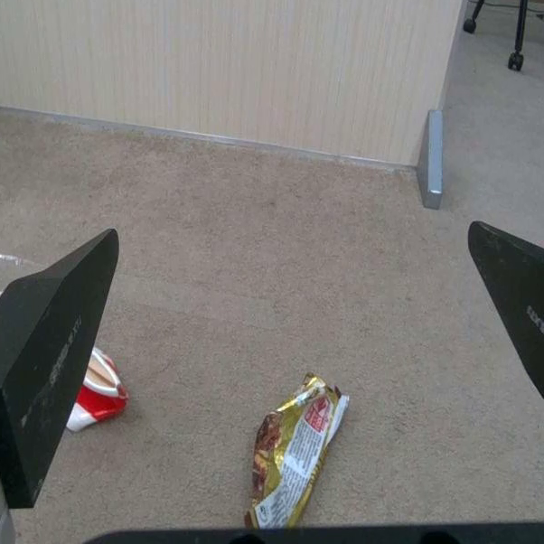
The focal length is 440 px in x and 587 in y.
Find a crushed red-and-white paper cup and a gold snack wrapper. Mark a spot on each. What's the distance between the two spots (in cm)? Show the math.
Crushed red-and-white paper cup: pixel (102, 398), depth: about 48.1 cm
Gold snack wrapper: pixel (295, 433), depth: about 48.2 cm
Offset across the image: about 21.3 cm
Depth offset = 48.2 - 48.1 = 0.1 cm
Distance = sqrt(offset across the image^2 + depth offset^2) = sqrt(21.3^2 + 0.1^2) = 21.3 cm
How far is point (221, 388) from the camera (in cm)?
54.5
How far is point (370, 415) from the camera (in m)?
0.537
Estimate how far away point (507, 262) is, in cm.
11.2
